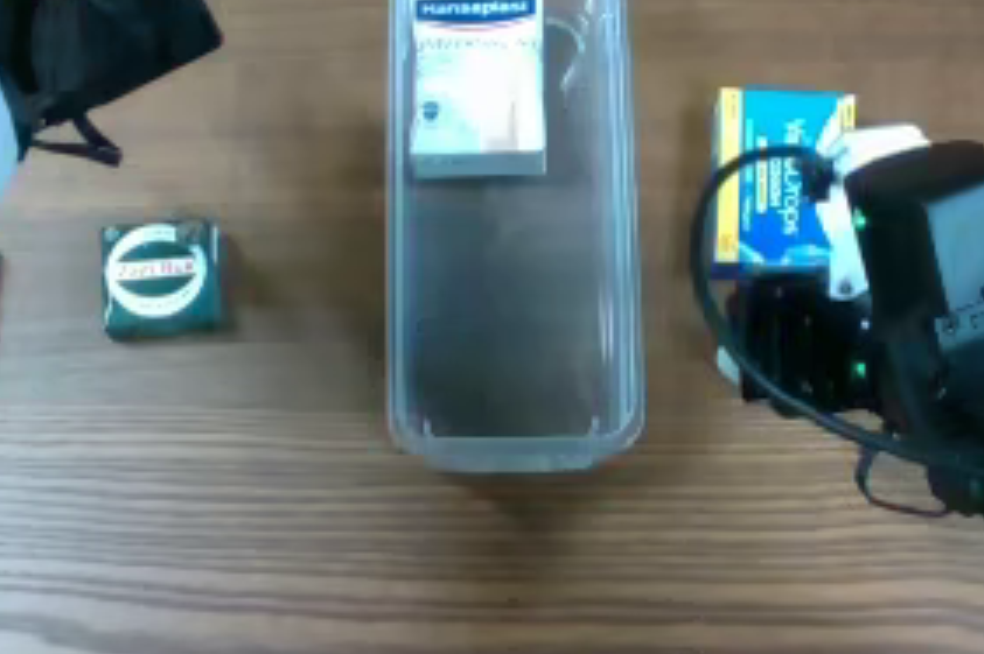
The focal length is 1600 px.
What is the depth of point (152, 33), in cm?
73.2
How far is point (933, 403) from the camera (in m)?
0.616
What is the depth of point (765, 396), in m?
0.769
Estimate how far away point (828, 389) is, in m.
0.745
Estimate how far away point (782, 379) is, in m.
0.739
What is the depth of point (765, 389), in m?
0.768
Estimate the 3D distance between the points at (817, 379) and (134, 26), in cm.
35.4
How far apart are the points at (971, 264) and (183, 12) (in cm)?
37.6
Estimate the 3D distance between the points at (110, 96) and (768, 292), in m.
0.316
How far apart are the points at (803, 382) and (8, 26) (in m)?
0.389
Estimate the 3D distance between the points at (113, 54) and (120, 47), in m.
0.005
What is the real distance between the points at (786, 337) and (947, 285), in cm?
13.3
